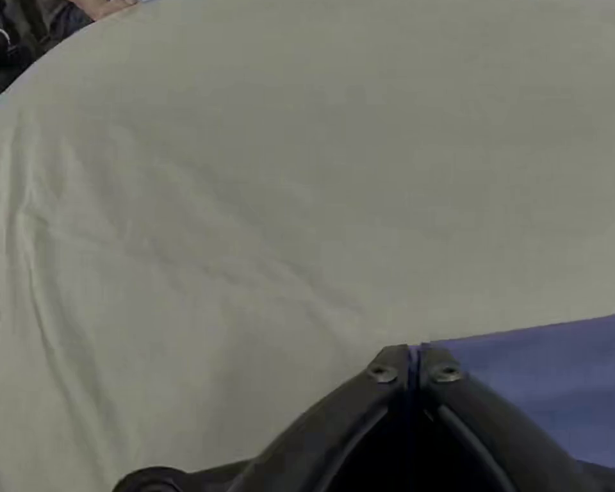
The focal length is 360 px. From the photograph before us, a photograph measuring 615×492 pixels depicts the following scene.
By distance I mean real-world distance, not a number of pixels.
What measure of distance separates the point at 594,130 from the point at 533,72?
98 mm

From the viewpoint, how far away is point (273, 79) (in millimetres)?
335

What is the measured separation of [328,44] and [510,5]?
28.4cm

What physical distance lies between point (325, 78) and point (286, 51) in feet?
0.28

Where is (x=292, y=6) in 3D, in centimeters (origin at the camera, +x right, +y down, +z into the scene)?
(-4.1, -34.4, 46.0)

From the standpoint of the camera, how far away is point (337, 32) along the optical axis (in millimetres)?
378

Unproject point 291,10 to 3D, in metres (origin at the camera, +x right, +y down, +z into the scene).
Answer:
(-0.040, -0.326, 0.447)

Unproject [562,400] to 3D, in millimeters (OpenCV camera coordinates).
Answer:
(102, 72, 122)

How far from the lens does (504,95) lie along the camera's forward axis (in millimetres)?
262

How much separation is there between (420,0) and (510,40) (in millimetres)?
165

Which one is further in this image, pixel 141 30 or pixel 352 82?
pixel 141 30

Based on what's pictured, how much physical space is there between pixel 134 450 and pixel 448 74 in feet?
1.20

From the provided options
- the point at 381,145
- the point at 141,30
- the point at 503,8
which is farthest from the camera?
the point at 141,30

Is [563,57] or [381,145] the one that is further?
[563,57]

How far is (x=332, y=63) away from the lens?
33.4 cm

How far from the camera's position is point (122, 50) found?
1.584 feet

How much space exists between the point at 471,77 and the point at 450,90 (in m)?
0.04

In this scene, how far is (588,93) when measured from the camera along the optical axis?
9.61 inches

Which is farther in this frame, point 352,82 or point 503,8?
point 503,8

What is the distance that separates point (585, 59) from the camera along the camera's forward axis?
274 millimetres

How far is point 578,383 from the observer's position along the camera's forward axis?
12.2 cm

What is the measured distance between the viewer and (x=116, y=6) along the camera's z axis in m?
0.68

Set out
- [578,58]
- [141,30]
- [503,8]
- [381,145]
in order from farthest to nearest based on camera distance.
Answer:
[141,30]
[503,8]
[578,58]
[381,145]
